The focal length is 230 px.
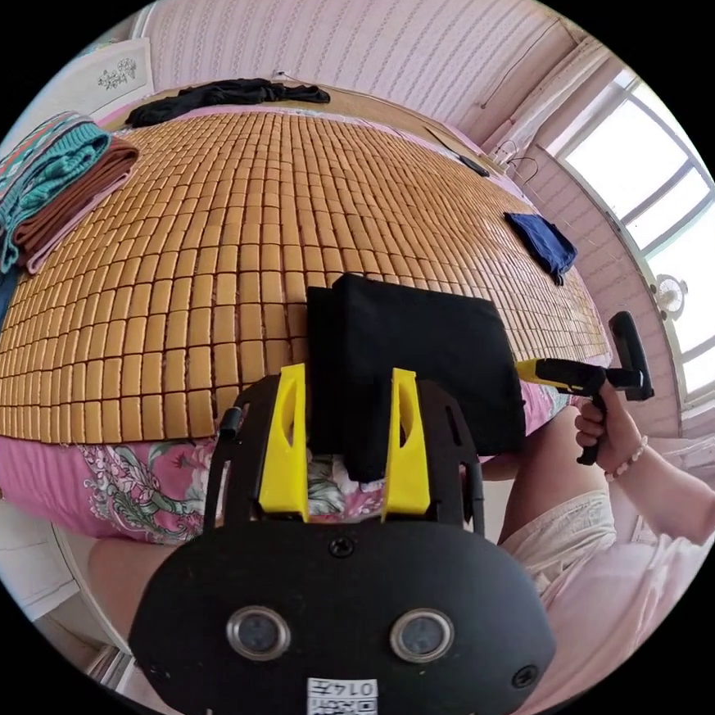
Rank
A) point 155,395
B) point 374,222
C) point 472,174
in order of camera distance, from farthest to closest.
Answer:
point 472,174
point 374,222
point 155,395

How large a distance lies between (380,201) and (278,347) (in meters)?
0.354

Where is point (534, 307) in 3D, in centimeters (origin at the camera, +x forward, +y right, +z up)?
(45.2, 42.3, 12.2)

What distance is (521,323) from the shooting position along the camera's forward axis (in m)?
0.401

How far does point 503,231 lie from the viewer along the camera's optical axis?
564 mm

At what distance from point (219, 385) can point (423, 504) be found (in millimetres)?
197

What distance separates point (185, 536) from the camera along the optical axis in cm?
14.4

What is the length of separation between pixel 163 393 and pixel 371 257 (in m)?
0.301

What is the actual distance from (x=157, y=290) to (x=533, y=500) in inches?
25.28

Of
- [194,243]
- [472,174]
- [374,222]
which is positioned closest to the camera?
[194,243]

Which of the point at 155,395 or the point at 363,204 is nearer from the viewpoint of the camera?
the point at 155,395

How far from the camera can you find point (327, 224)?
12.17 inches

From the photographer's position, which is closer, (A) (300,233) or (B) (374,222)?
(A) (300,233)

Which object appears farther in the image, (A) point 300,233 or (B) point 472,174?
(B) point 472,174

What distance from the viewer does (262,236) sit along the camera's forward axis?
0.260 metres

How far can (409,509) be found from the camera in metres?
0.059

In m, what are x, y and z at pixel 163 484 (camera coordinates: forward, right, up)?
(0.146, -0.180, -0.116)

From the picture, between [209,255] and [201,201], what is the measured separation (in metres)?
0.131

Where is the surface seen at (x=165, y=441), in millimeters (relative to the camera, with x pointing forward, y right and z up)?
(159, -178, -77)

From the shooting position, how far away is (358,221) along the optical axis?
33.3 cm

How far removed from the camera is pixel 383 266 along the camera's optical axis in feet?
1.015

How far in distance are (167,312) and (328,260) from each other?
0.660ft

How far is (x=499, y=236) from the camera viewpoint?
53.5 centimetres
